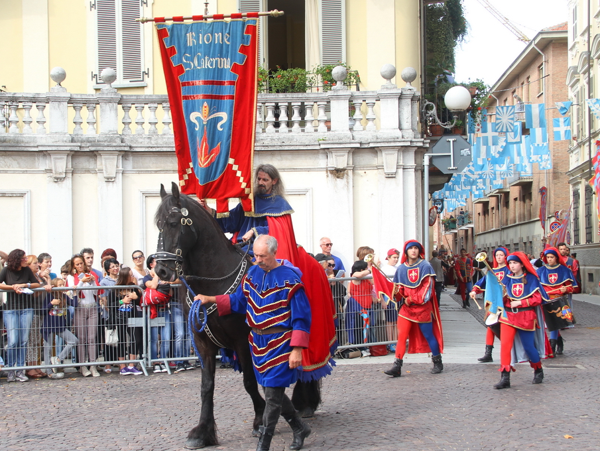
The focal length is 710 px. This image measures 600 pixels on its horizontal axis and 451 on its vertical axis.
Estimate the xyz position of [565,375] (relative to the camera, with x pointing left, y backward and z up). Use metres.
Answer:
(-3.66, -9.75, -2.07)

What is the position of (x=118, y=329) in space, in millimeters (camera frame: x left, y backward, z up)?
(2659, -10415, -1529)

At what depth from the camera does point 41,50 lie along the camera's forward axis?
15887 millimetres

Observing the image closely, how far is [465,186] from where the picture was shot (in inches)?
862

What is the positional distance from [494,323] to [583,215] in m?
24.0

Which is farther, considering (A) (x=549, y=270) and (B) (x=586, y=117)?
(B) (x=586, y=117)

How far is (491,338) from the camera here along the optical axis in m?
10.5

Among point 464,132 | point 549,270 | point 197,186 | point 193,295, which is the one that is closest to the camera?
point 193,295

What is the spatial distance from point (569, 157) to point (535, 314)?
30.3 meters

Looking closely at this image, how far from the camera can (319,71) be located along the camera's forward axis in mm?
15113

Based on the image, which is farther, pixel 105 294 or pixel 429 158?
pixel 429 158

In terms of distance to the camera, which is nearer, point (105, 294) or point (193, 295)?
point (193, 295)

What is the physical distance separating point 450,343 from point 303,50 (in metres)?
10.4

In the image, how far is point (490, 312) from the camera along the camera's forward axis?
388 inches

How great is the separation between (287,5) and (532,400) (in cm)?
1421

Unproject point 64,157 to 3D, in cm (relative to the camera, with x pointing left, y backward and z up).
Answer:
(434, -1313, 125)

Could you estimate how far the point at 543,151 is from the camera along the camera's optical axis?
1858 centimetres

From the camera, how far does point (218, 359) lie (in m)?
11.2

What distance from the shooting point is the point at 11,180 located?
13.2 m

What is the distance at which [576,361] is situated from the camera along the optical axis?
36.6ft

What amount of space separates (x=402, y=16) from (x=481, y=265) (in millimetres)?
9972

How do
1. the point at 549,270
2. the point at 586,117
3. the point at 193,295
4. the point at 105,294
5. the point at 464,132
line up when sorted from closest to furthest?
the point at 193,295 → the point at 105,294 → the point at 549,270 → the point at 464,132 → the point at 586,117

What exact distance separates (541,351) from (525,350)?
41.3 inches
